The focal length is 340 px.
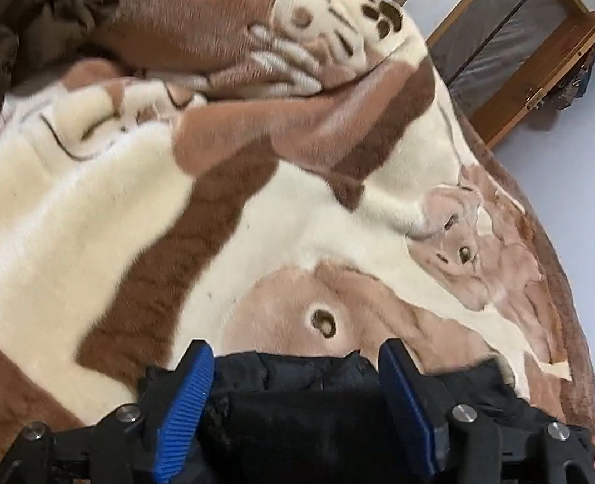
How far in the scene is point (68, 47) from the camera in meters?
0.287

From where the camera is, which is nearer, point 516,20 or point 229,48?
point 229,48

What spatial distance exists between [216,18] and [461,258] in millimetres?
559

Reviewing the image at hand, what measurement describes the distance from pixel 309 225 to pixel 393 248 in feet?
0.515

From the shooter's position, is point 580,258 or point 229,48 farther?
point 580,258

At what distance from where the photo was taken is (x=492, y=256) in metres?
0.653

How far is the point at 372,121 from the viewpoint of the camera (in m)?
0.509

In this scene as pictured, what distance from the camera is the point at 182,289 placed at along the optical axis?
28.1 centimetres

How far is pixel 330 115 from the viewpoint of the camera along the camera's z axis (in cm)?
51.5

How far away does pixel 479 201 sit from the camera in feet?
2.055

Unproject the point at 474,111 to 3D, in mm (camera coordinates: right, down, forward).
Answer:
(1624, -1214, 2692)

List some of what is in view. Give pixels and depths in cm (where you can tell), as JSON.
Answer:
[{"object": "doorway", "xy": [510, 24], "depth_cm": 202.8}, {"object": "black padded jacket", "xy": [299, 425]}]

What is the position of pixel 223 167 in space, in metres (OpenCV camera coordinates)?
(-0.087, -0.089, 0.391)

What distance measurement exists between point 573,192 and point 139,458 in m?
2.237

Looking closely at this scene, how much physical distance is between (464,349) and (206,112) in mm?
459

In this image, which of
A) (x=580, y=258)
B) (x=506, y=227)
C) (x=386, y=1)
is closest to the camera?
(x=386, y=1)

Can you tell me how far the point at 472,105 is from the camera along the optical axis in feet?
8.716

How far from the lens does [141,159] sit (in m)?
0.309
